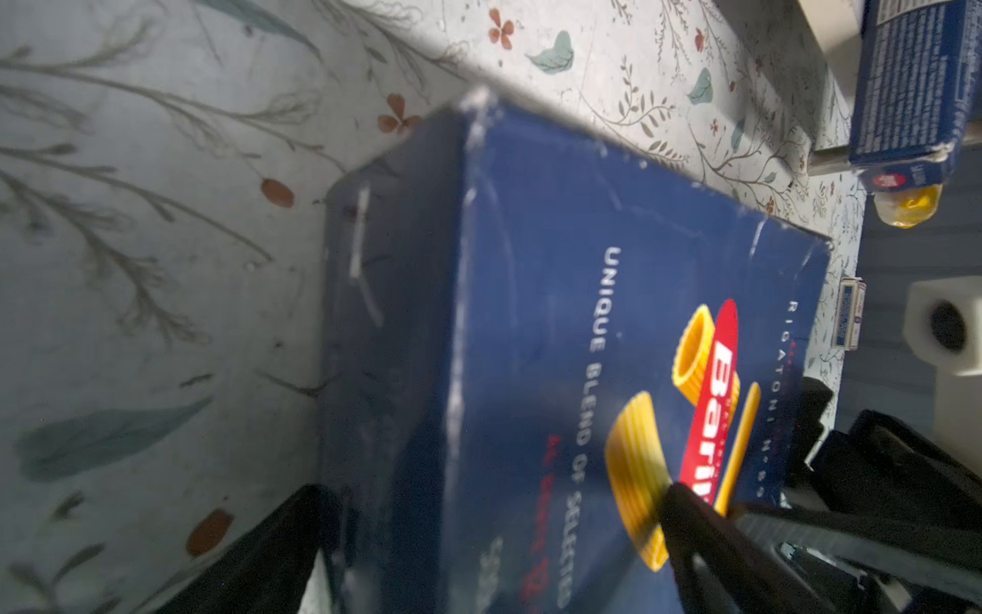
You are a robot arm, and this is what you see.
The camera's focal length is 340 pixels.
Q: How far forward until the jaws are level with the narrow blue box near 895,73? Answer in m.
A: 0.130
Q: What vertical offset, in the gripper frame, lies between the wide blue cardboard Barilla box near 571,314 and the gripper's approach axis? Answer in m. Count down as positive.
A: -0.058
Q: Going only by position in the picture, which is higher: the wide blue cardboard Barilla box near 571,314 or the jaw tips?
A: the wide blue cardboard Barilla box near 571,314
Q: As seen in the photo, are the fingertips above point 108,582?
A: yes
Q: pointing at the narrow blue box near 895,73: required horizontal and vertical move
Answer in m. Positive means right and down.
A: [0.192, -0.107]
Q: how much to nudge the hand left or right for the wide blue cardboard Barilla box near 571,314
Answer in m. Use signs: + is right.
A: 0.015
